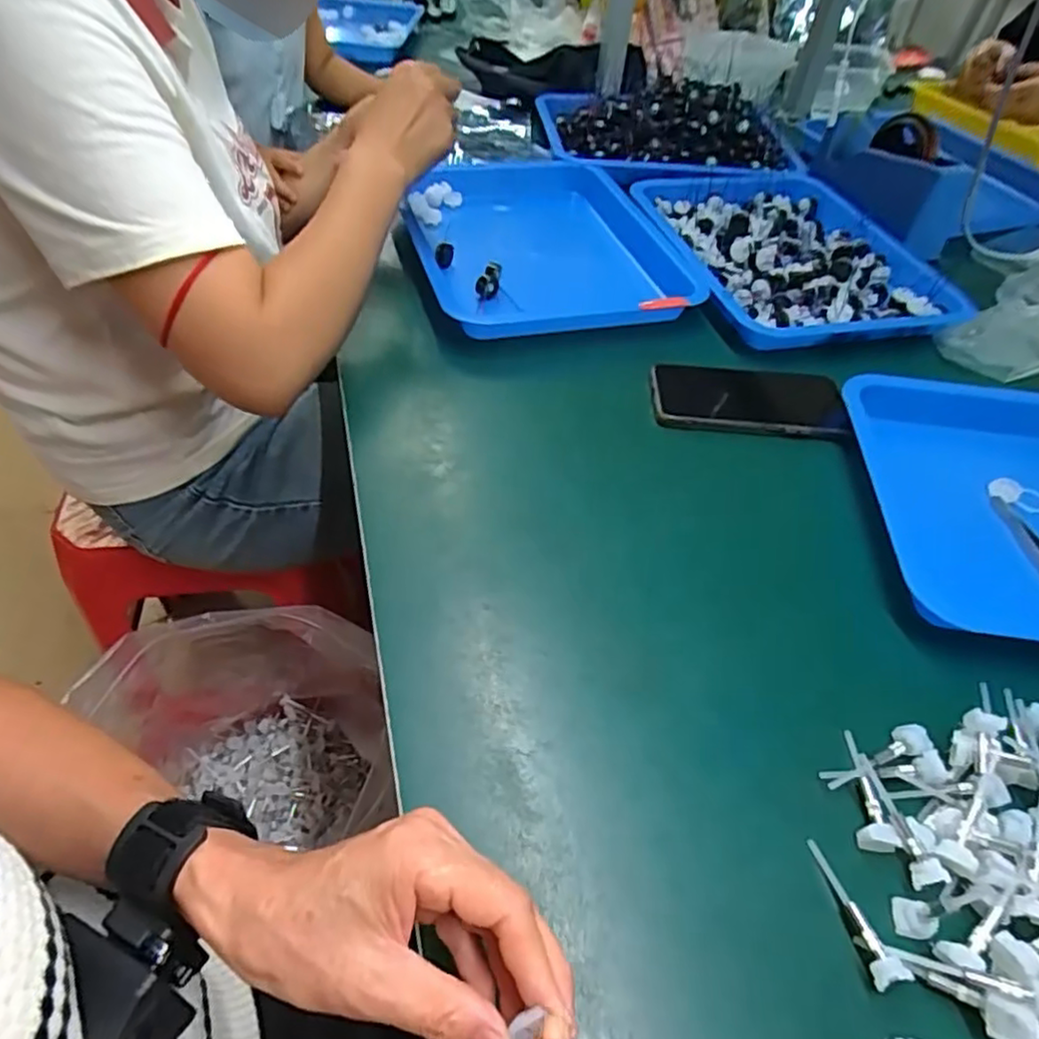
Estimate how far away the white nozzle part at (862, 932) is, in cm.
30.9
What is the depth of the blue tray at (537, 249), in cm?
69.5
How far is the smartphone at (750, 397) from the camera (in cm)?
55.6
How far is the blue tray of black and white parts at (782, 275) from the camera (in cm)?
70.9
